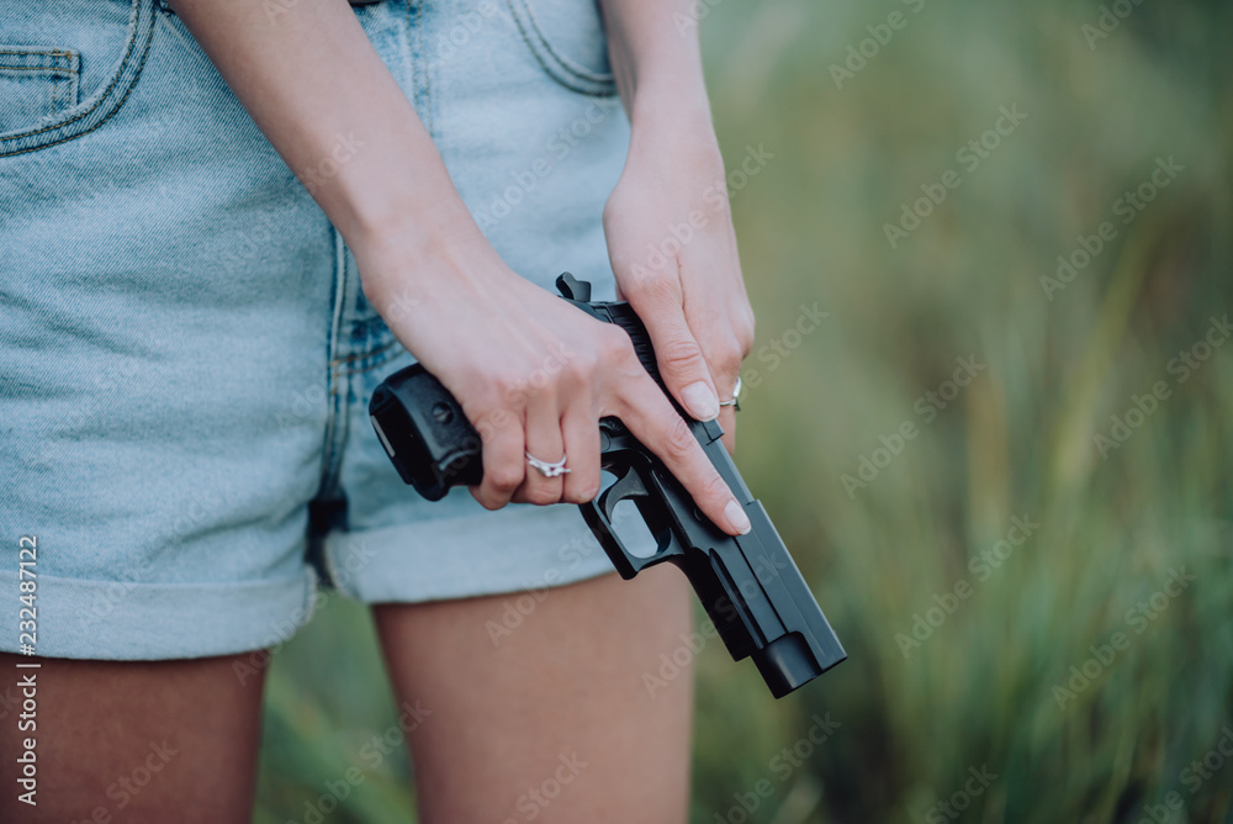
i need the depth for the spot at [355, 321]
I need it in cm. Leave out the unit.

41.4

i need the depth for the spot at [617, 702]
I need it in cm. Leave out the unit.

45.4

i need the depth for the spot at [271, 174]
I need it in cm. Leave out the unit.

38.8

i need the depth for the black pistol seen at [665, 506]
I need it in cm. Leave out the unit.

42.3

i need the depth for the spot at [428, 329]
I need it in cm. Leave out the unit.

35.7

